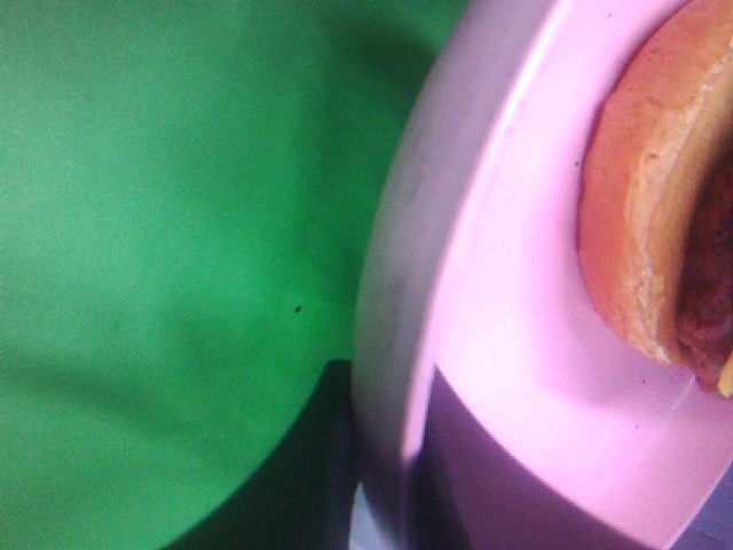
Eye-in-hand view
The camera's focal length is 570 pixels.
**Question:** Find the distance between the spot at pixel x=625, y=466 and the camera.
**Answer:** 20.0cm

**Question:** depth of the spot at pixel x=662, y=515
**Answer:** 19.7cm

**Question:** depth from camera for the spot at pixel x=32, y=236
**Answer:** 15.0cm

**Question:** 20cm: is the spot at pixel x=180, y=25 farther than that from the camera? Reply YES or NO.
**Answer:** NO

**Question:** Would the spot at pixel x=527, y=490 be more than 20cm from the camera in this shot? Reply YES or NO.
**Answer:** NO

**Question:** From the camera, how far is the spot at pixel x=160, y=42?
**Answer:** 16.0cm

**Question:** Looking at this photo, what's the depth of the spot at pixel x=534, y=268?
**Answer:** 15.3cm

